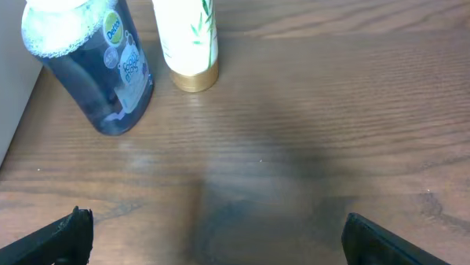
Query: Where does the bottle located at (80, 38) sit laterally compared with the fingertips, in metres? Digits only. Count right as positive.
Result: -0.082
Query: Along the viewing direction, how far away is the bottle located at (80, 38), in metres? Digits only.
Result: 0.151
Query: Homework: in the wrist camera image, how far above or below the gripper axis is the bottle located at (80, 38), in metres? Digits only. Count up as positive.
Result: 0.063
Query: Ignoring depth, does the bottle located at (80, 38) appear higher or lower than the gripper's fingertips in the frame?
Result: higher
